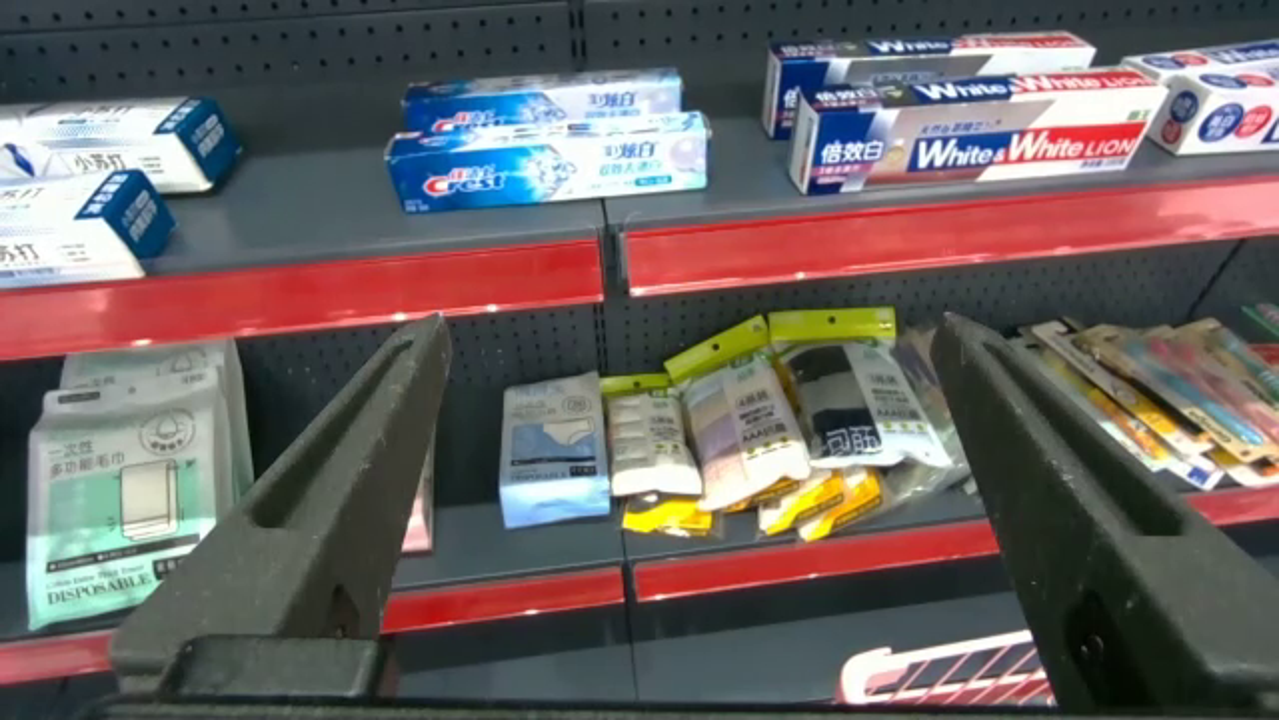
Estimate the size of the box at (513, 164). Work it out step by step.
Physical size ≈ 20.0 cm
Edge pixels: (389, 174), (706, 151)
Size in the image = sqrt((706 - 389)^2 + (174 - 151)^2) = 318 px
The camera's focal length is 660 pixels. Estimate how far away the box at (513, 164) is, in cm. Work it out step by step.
Distance = focal length * physical size / size in the image = 660 * 20.0 / 318 = 41.5 cm
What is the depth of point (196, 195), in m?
0.453
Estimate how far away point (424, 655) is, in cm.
99.4
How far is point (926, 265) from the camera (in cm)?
42.6
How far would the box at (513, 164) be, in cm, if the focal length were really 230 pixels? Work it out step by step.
Distance = focal length * physical size / size in the image = 230 * 20.0 / 318 = 14.5 cm
